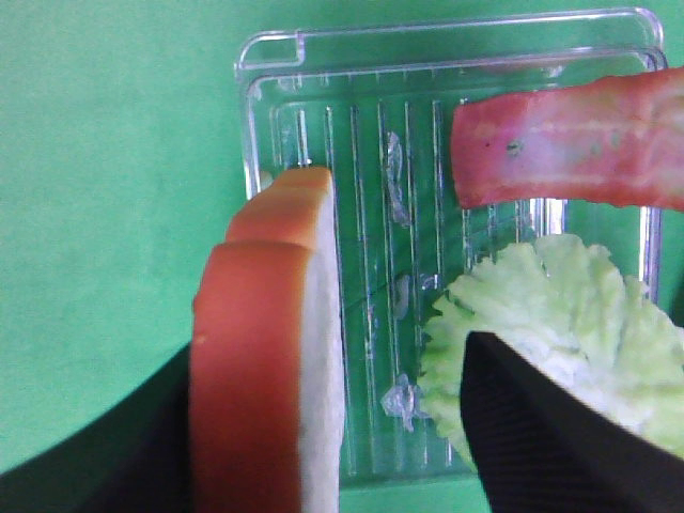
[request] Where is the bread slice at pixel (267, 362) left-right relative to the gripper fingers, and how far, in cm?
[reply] Left by 1.2 centimetres
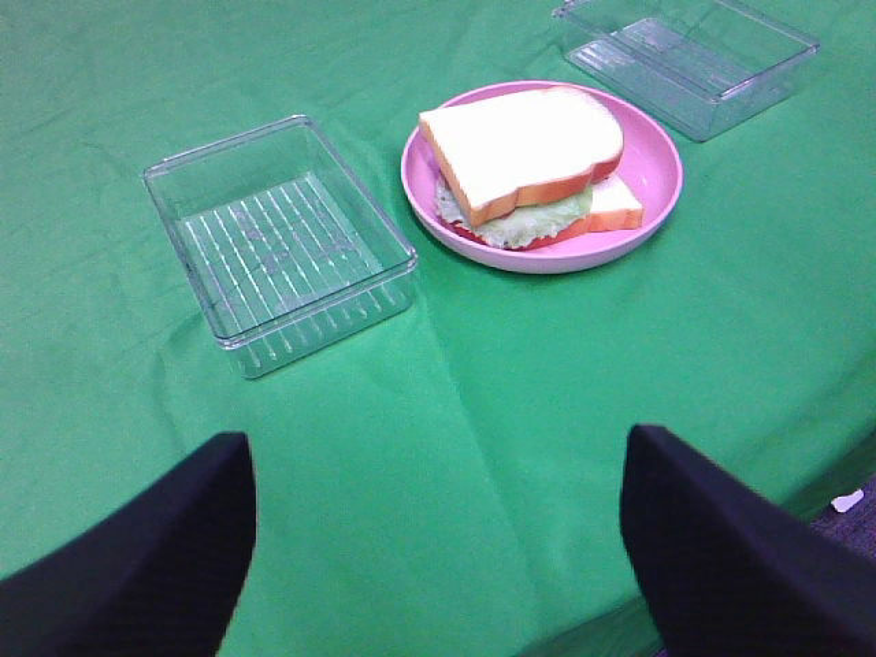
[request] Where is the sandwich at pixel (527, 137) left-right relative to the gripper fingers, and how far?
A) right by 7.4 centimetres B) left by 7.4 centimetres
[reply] A
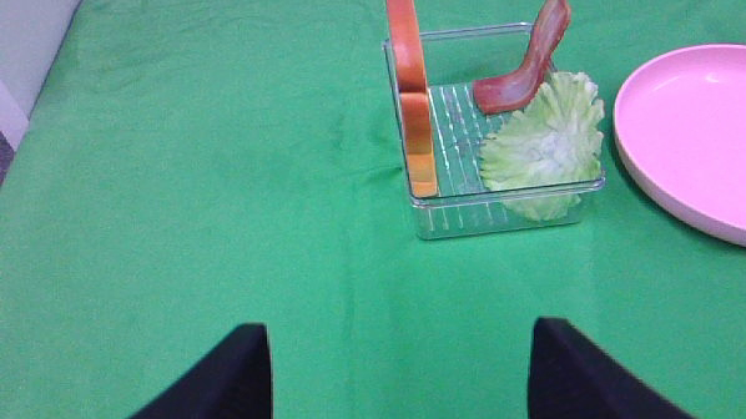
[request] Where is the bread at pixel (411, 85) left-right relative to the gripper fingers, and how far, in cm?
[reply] Right by 1.3 centimetres
